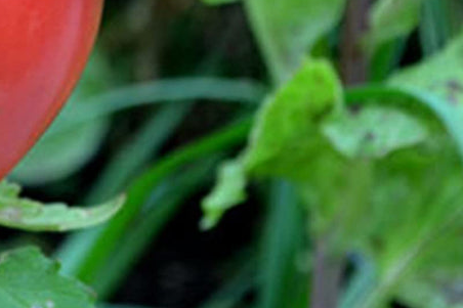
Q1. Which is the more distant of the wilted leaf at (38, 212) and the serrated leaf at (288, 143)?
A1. the serrated leaf

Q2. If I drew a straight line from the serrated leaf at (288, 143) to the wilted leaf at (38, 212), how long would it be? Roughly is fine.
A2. 0.21 metres

